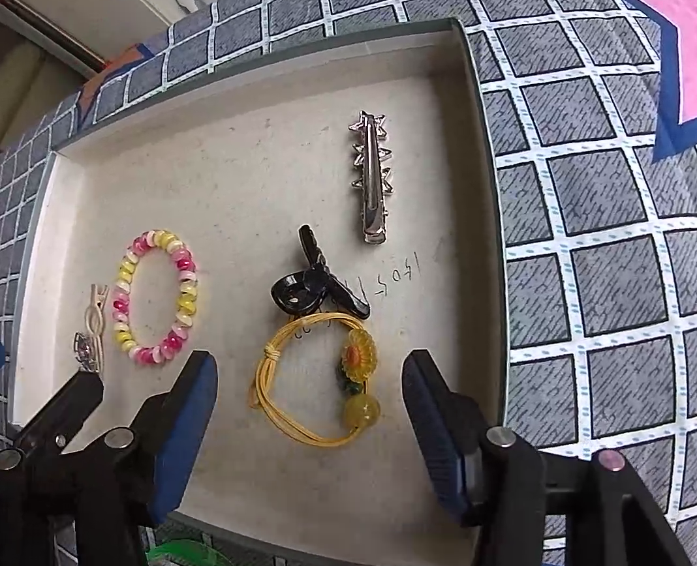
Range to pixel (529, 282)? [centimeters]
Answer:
~14.3 centimeters
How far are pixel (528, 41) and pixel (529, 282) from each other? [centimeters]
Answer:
~11.9 centimeters
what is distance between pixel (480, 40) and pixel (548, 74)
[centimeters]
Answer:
~3.9 centimeters
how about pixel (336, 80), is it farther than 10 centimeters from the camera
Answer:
Yes
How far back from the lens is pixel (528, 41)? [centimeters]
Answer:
~15.6 centimeters
